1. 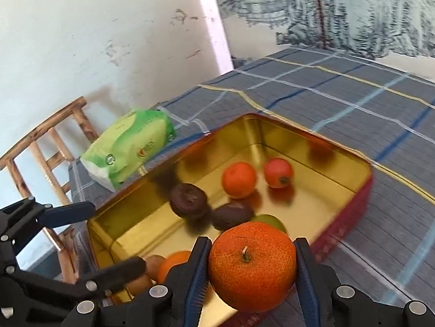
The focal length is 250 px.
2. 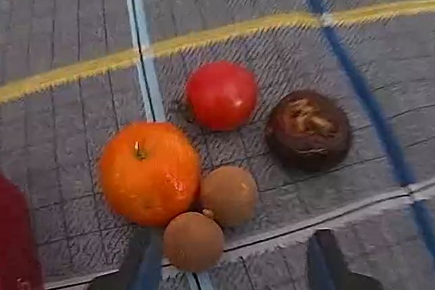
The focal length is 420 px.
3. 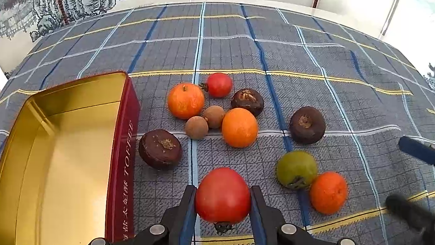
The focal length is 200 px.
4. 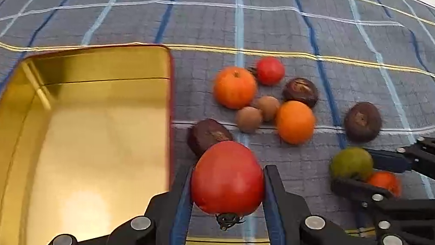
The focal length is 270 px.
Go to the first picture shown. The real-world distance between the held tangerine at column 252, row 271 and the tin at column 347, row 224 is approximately 134mm.
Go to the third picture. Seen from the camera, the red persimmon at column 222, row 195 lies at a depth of 99mm.
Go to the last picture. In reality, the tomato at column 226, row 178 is 29mm wide.
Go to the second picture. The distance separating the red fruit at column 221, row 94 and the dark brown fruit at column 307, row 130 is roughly 39mm.
